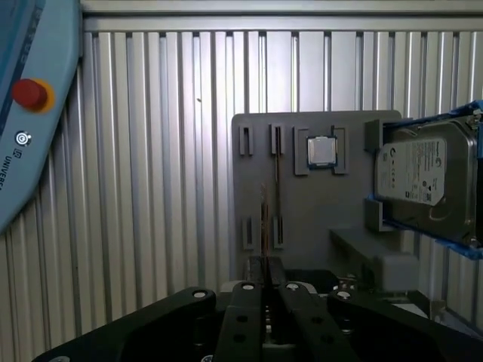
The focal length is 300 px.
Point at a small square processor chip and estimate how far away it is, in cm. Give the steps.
Position in the image: (322, 151)
Endpoints: (322, 136), (322, 166)
Span in pixels = 166 - 136 = 30 px
Actual span ≈ 3.5 cm
Depth = focal length × actual span / span in pixels = 300 × 3.5 / 30 = 35.0 cm
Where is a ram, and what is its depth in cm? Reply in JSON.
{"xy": [263, 219], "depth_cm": 35.7}
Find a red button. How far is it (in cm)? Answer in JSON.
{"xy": [29, 93], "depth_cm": 30.0}
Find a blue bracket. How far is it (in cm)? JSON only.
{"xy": [459, 249], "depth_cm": 22.7}
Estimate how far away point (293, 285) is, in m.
0.123
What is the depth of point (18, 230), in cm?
36.3
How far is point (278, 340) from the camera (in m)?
0.112
